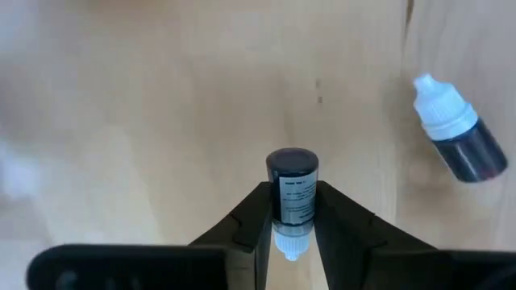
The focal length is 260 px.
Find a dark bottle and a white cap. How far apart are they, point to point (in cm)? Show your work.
Dark bottle: pixel (457, 131), depth ≈ 9.6 cm
White cap: pixel (448, 116), depth ≈ 9.6 cm
Offset in the image plane ≈ 0.7 cm
Depth offset = 9.6 - 9.6 = 0.0 cm
Distance = √(offset in the image plane² + depth offset²) = √(0.7² + 0.0²) = 0.7 cm
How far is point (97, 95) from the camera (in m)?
0.137
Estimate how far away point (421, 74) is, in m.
0.107
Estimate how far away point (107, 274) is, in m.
0.036
